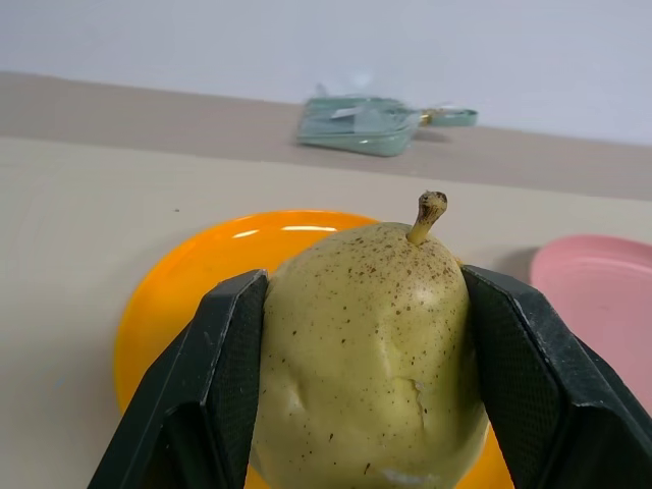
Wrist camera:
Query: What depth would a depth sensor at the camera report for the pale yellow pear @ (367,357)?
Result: 7.8 cm
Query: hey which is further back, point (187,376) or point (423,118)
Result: point (423,118)
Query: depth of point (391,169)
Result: 42.2 cm
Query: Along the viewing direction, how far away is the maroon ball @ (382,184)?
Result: no maroon ball visible
